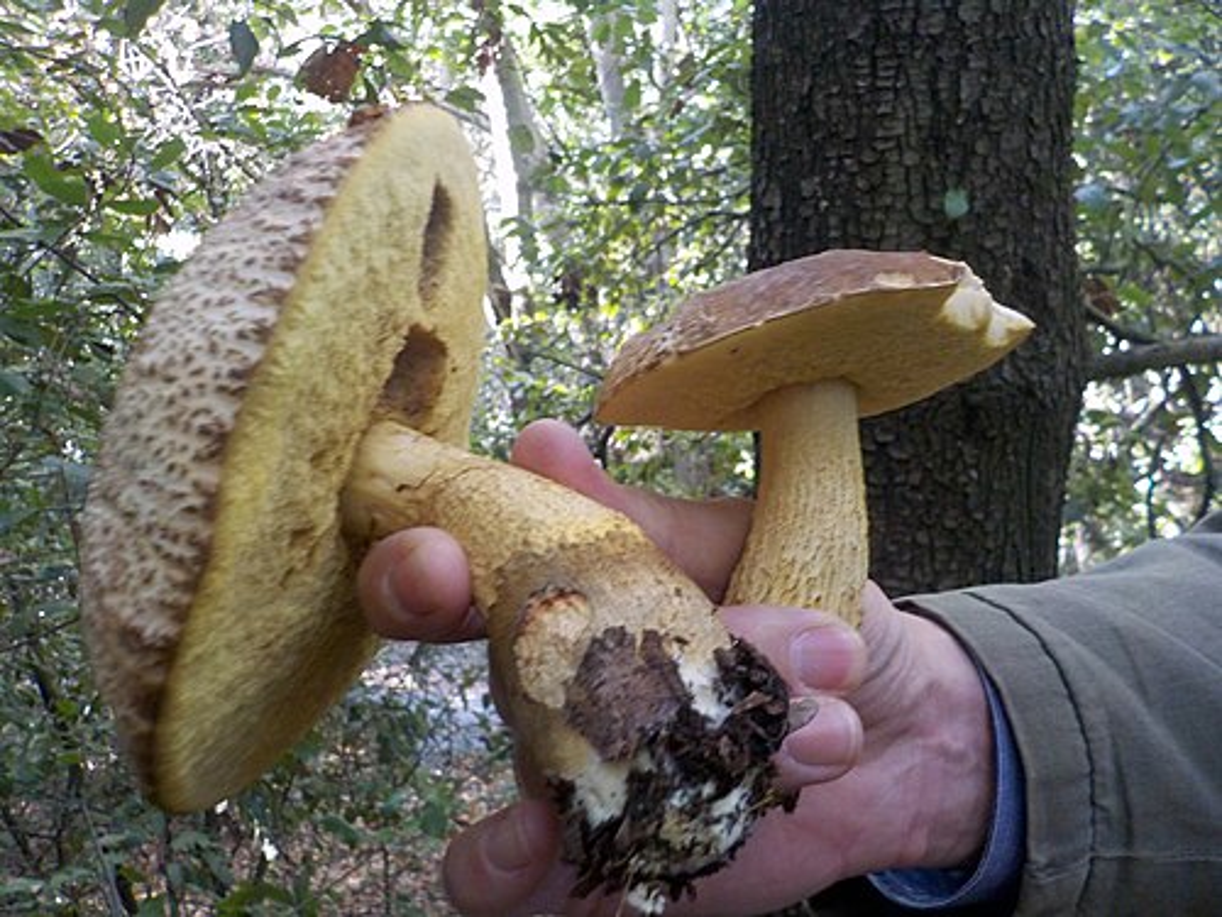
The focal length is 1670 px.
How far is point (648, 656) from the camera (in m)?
0.332
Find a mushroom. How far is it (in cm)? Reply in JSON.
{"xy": [812, 392], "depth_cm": 39.8}
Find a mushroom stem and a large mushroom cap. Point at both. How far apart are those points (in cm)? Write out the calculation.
Mushroom stem: at (592, 661), depth ≈ 32.8 cm
Large mushroom cap: at (274, 448), depth ≈ 32.3 cm
Offset in the image plane ≈ 7.4 cm
Depth offset = 32.8 - 32.3 = 0.5 cm
Distance = √(offset in the image plane² + depth offset²) = √(7.4² + 0.5²) = 7.4 cm
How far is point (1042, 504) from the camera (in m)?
0.535
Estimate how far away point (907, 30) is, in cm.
51.9
